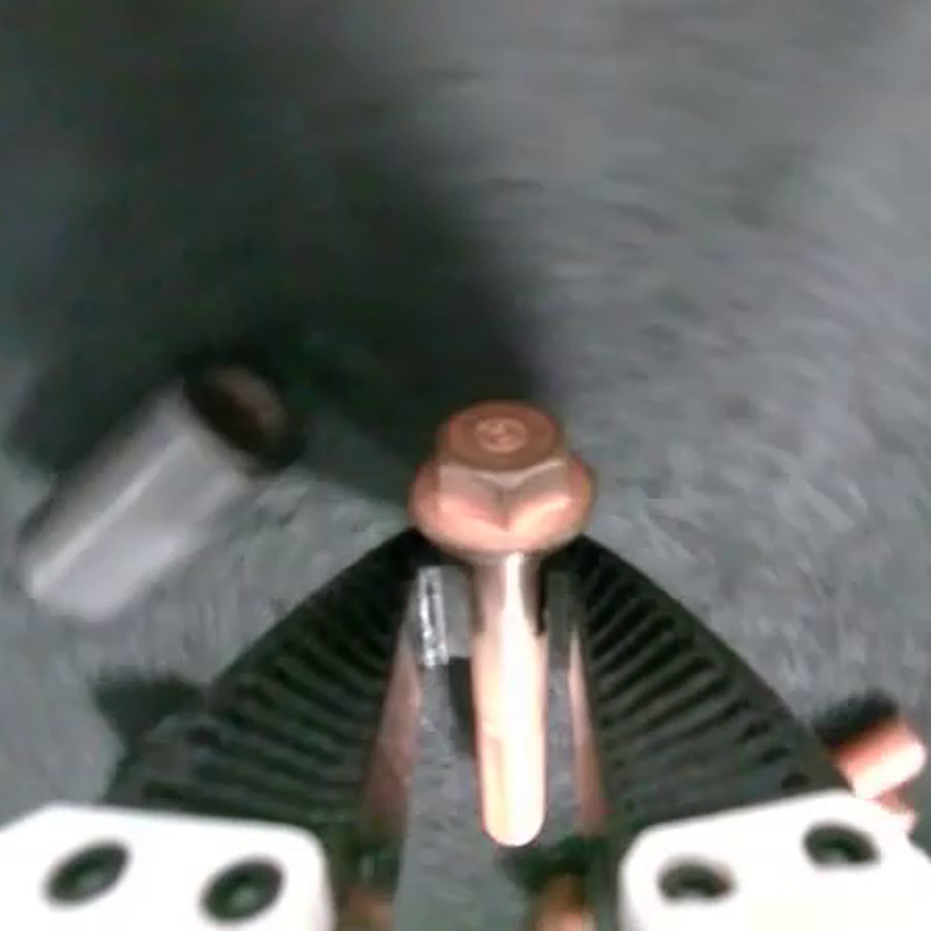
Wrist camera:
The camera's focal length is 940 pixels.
How far should the jaws open to grab the grey sleeve? Roughly is fine.
2cm
What's the depth to the copper bolt?
1. 11cm 2. 20cm
1
Checking: how far is the grey sleeve from my camera right now?
1. 12cm 2. 31cm 3. 19cm
1
